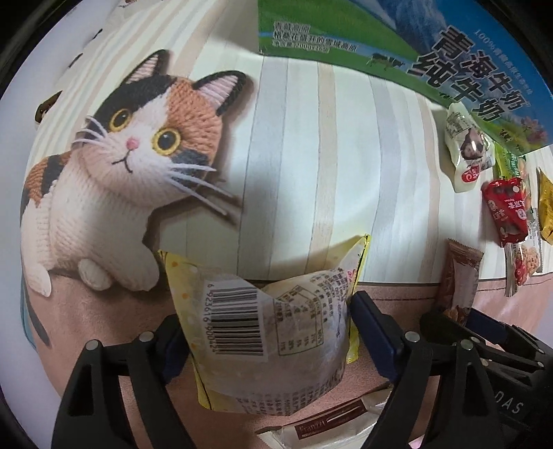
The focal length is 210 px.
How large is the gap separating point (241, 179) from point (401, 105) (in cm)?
10.8

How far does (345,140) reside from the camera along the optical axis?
0.313ft

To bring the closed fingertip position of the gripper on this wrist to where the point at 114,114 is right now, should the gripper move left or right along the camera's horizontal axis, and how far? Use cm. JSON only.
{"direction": "left", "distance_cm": 9.1}

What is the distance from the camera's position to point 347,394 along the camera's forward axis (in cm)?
10.5

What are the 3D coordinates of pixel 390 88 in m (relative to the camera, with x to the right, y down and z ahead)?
(0.073, -0.091, 0.098)

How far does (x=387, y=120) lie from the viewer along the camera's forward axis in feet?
0.32

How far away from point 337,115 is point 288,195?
0.05 meters

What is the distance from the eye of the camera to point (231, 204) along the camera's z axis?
0.309 ft

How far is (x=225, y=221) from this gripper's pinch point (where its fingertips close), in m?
0.06

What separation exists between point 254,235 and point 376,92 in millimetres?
110

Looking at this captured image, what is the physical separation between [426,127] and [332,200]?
0.297 ft

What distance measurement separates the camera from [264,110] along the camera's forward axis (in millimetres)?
91

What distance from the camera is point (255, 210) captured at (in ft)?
0.31

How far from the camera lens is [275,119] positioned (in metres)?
0.09

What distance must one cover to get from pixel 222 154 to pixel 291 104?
42mm

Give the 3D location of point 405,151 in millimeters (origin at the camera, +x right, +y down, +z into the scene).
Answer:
(73, -46, 99)

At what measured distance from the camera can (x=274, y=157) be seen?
0.300 ft

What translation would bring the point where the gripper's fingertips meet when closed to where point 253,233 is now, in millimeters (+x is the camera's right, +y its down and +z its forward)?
(-10, -34, -35)

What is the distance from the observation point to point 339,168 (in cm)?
9.6

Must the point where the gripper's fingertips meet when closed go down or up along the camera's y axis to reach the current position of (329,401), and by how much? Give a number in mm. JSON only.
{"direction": "down", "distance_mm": 74}

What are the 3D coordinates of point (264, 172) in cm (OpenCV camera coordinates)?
(-0.5, -2.7, 9.2)

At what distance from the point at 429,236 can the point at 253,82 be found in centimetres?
13.4
